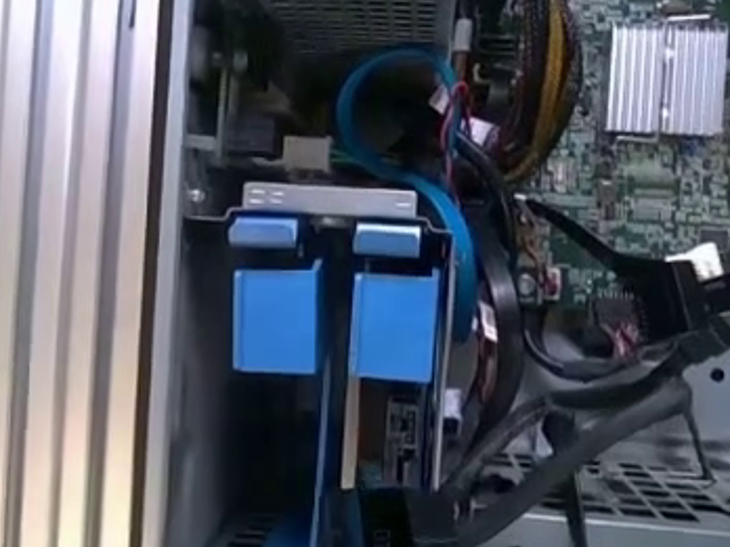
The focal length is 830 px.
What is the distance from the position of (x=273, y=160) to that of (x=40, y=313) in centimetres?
19.2

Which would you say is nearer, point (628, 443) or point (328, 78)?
point (328, 78)

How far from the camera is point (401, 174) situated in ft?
0.87

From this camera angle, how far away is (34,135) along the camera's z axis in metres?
0.37

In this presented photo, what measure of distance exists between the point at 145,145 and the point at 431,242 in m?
0.20

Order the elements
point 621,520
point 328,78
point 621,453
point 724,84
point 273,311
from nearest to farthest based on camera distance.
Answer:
1. point 273,311
2. point 621,520
3. point 328,78
4. point 724,84
5. point 621,453

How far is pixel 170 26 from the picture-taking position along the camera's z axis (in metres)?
0.20

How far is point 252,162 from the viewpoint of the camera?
247 mm

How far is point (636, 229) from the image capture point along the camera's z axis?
0.34 m

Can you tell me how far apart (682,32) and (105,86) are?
0.806 feet

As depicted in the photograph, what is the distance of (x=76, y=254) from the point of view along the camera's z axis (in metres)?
0.37

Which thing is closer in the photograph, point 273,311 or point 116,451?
point 273,311

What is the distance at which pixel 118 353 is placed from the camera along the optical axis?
373mm

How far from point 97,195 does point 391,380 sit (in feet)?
0.70

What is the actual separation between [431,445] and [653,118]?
18.1 cm

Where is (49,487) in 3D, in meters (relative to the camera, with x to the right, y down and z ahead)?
(-0.146, 0.099, 0.375)

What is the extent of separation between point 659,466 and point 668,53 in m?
0.16

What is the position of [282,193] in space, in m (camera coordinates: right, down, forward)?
(-0.021, -0.020, 0.209)

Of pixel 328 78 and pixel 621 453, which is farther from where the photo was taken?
pixel 621 453

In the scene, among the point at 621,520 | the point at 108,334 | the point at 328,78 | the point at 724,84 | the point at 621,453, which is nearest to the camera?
the point at 621,520

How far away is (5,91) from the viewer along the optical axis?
14.72 inches

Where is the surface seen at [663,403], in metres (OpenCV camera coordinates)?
(0.114, 0.050, 0.323)

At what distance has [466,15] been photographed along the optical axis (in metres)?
0.34
